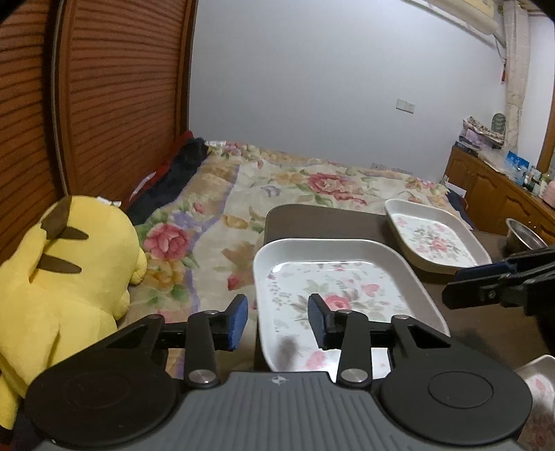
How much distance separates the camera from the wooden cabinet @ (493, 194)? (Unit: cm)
131.7 centimeters.
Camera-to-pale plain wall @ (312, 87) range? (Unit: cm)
162.2 centimeters.
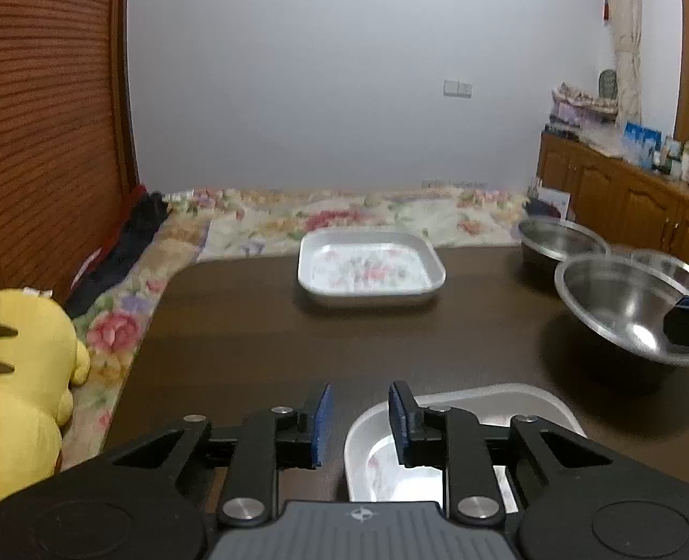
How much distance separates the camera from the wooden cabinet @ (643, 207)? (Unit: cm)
127.5 centimeters.
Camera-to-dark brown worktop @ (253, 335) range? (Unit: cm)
32.8 centimeters.
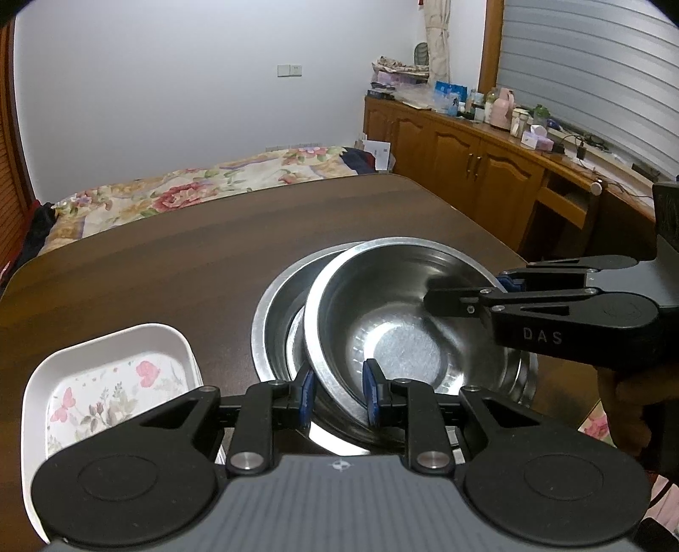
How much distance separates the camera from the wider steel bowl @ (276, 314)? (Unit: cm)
17.8 centimeters.
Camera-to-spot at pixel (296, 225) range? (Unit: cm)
35.9 centimeters.
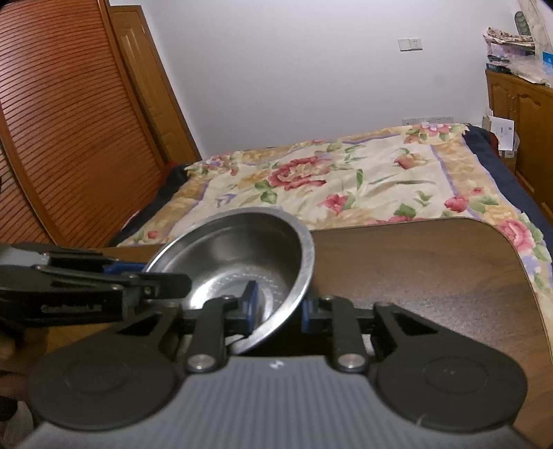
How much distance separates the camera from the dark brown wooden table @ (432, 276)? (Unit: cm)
13.9 centimeters.
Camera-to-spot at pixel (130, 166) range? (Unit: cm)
100.4 centimeters.
